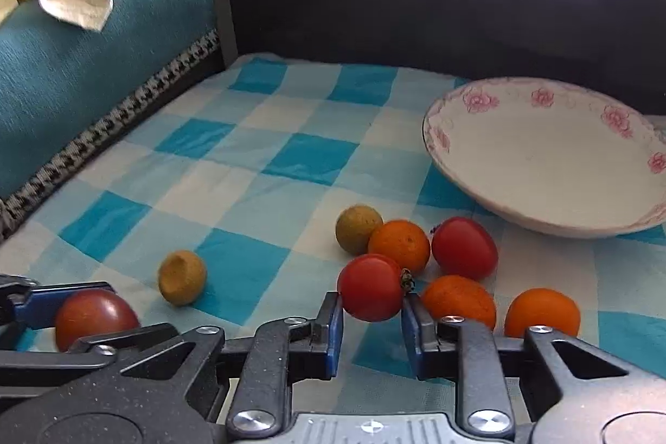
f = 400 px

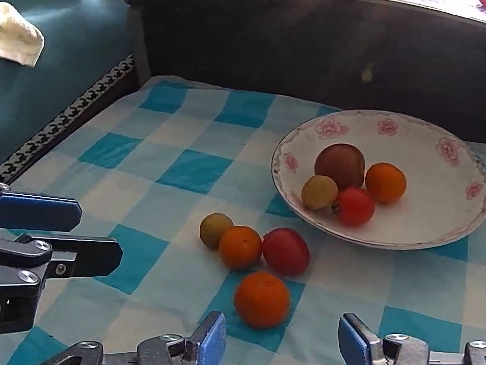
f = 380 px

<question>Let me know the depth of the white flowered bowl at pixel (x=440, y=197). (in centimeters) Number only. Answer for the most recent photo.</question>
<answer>29.8</answer>
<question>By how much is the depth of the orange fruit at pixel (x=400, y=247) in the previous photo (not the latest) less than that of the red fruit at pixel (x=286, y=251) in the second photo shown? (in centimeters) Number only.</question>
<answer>6.0</answer>
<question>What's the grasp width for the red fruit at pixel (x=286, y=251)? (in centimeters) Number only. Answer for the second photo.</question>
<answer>2.9</answer>
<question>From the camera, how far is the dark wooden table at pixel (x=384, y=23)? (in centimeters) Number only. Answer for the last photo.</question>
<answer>31.4</answer>
